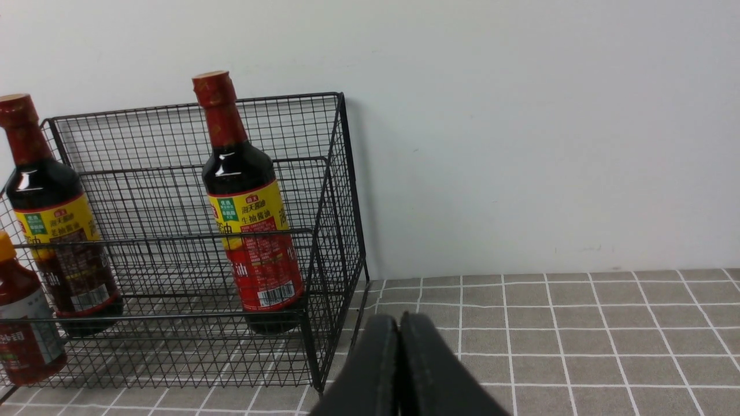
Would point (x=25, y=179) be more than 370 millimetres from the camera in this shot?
Yes
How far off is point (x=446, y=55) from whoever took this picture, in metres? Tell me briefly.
The depth of point (x=446, y=55) is 0.536 metres.
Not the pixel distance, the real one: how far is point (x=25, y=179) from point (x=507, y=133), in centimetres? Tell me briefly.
In the real scene, point (x=25, y=179) and point (x=507, y=133) are separated by 48.0 centimetres, point to point.
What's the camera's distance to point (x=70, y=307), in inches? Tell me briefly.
Seen from the camera, point (x=70, y=307) lies at a depth of 21.1 inches.
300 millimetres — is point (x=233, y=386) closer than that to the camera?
No
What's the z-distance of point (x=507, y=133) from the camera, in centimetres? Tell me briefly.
Measured from the camera, point (x=507, y=133) is 56.4 centimetres away.
